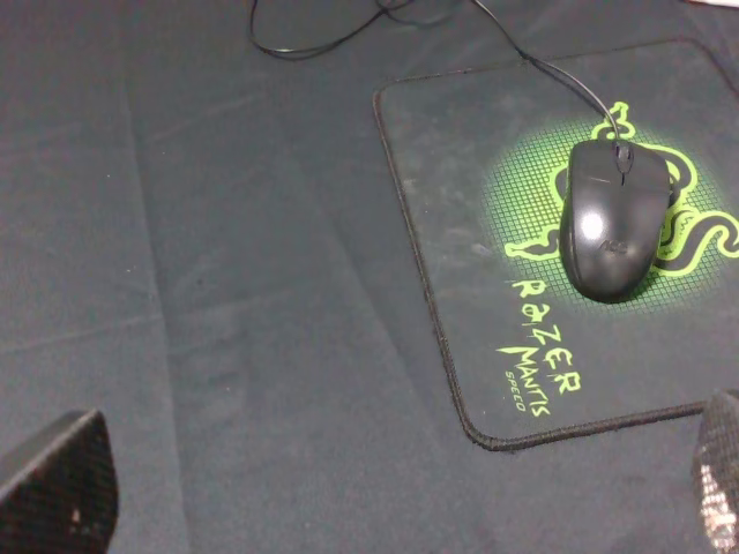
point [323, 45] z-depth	52.1 cm
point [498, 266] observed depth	41.1 cm
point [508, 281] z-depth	40.5 cm
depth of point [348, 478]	34.8 cm
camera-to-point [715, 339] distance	38.3 cm
